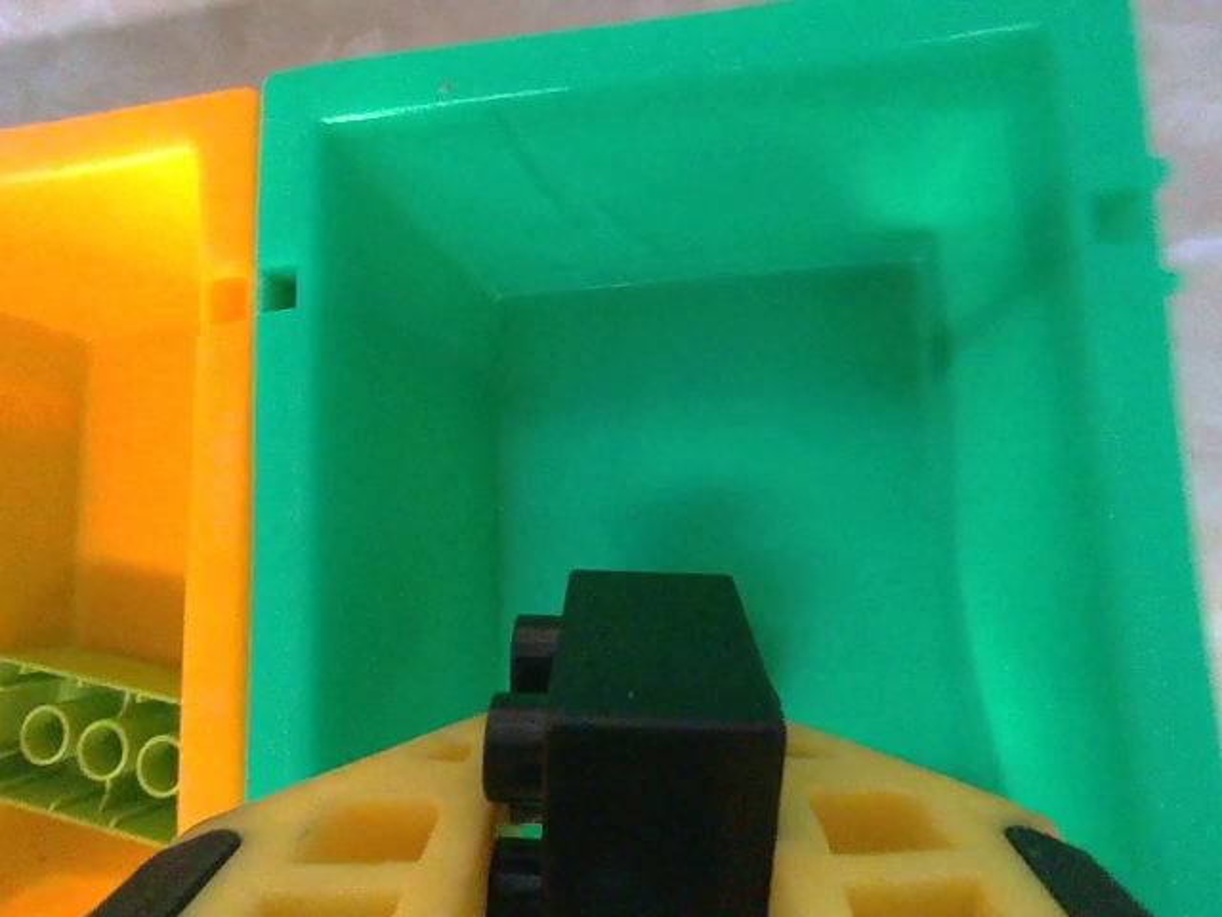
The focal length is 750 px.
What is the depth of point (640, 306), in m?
0.174
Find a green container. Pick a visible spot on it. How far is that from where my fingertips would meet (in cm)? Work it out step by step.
Where the fingertips would meet: pixel (616, 750), depth ≈ 9.3 cm
Green container: pixel (1032, 478), depth ≈ 10.6 cm
Ahead = object depth − fingertip depth = 10.6 − 9.3 = 1.3 cm
Right of the fingertips ≈ 5.9 cm
Down from the fingertips ≈ -3.4 cm
Straight-line distance = √(ahead² + right² + down²) = √(1.3² + 5.9² + (-3.4)²) = 6.9 cm
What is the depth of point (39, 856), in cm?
18.4
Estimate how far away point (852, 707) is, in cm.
15.9
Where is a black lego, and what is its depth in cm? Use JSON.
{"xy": [646, 730], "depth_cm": 5.8}
